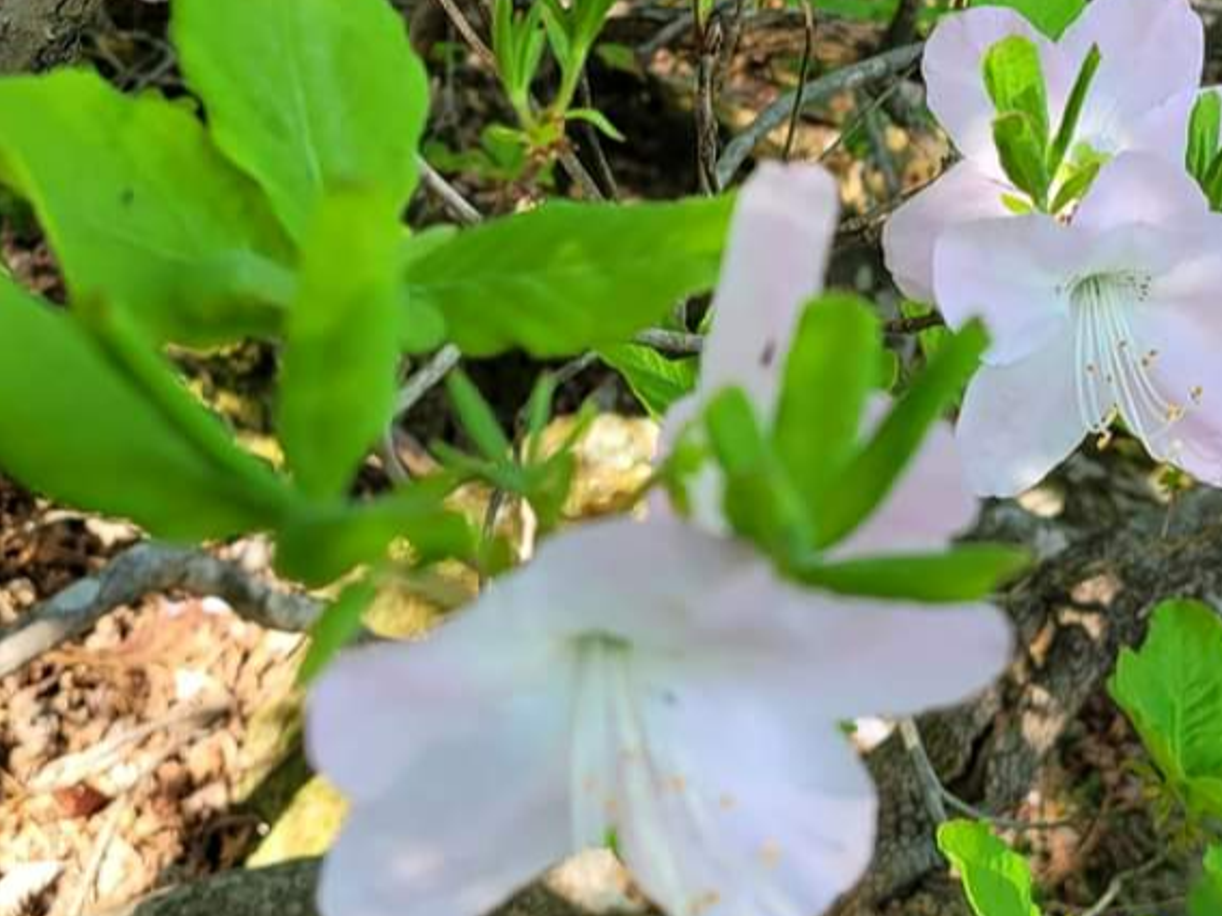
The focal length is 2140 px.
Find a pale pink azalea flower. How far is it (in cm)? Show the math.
Pixel: (636, 705)
Edge pixels: (322, 914), (992, 608)
Apparent size = √((992 − 322)² + (914 − 608)²) = 737 px
True size ≈ 7.3 cm
Distance from the camera = focal length × true size ÷ apparent size = 2140 × 7.3 ÷ 737 = 21.2 cm
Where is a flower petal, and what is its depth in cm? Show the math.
Pixel: (731, 809)
Edge pixels: (578, 742), (867, 865)
Apparent size = √((867 − 578)² + (865 − 742)²) = 314 px
True size ≈ 3.2 cm
Distance from the camera = focal length × true size ÷ apparent size = 2140 × 3.2 ÷ 314 = 21.8 cm
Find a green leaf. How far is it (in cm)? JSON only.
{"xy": [85, 410], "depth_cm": 18.5}
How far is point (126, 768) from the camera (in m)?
0.990
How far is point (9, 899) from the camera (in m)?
0.903
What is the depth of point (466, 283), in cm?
22.0
